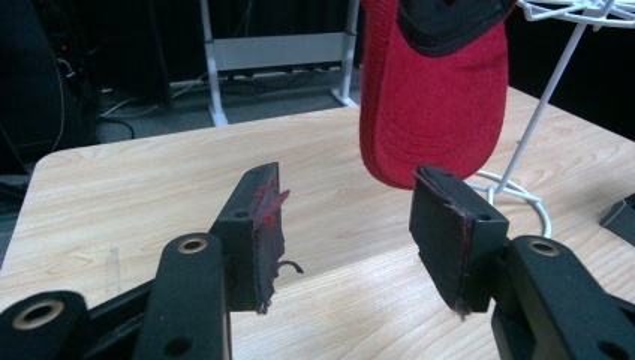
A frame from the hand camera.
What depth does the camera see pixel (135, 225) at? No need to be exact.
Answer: About 12 inches from the camera.
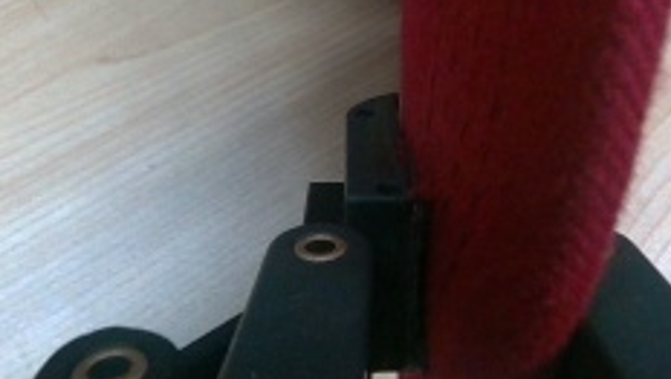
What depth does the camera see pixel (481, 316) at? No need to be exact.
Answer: About 3 inches from the camera.
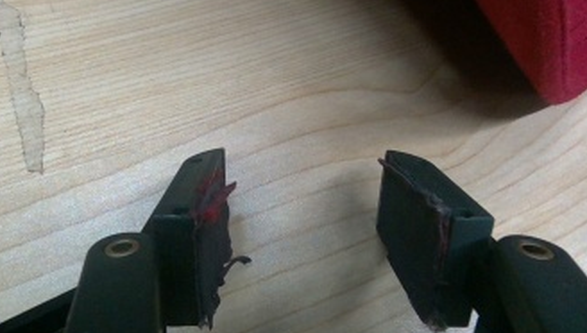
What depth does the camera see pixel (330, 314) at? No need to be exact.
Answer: About 4 inches from the camera.
